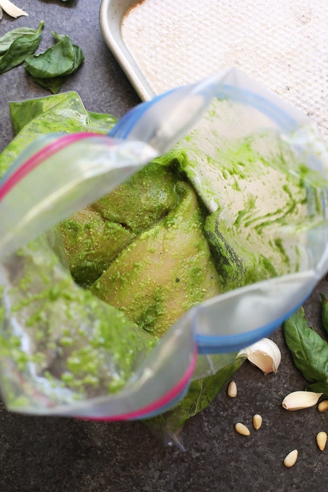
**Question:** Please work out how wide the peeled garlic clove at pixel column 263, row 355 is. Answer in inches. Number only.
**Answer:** 0.8

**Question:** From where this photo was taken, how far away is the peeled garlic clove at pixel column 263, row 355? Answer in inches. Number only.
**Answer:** 18.3

